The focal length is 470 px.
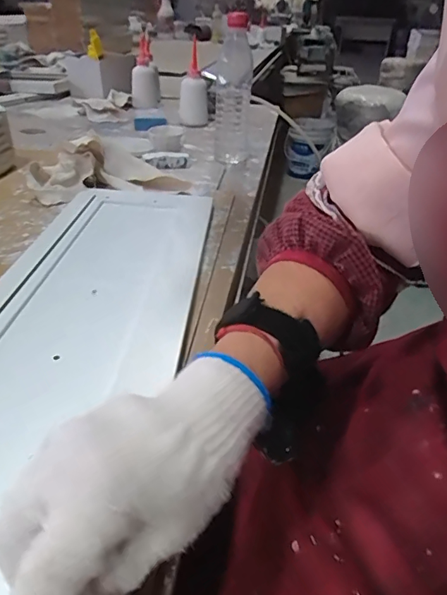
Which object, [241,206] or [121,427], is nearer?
[121,427]

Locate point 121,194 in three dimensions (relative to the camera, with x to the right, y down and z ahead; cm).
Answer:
(-13.7, -13.8, 62.5)

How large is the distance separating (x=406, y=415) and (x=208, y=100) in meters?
0.928

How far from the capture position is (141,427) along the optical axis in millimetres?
196

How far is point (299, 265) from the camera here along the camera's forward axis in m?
0.301

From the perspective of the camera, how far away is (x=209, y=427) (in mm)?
206

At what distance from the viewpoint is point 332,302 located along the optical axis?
11.41 inches

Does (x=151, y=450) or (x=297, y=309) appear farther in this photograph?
(x=297, y=309)

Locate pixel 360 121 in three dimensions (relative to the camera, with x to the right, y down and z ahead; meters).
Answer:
(0.750, -0.962, 2.601)

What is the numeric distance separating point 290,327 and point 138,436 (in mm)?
118

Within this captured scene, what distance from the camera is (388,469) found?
0.294m

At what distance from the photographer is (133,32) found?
2.436 meters

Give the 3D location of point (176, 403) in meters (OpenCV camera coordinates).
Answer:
(-0.022, 0.049, 0.212)

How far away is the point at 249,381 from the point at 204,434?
0.040 meters

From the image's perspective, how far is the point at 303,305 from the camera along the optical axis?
0.282 m

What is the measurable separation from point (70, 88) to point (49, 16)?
74.3cm

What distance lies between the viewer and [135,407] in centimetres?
20.9

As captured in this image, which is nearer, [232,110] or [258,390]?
[258,390]

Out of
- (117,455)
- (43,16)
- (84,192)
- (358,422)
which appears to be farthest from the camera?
(43,16)

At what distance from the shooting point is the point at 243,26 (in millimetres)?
729

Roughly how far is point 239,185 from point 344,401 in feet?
1.422

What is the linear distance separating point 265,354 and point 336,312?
0.215ft

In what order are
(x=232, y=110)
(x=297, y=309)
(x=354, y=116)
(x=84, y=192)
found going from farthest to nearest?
(x=354, y=116) → (x=232, y=110) → (x=84, y=192) → (x=297, y=309)
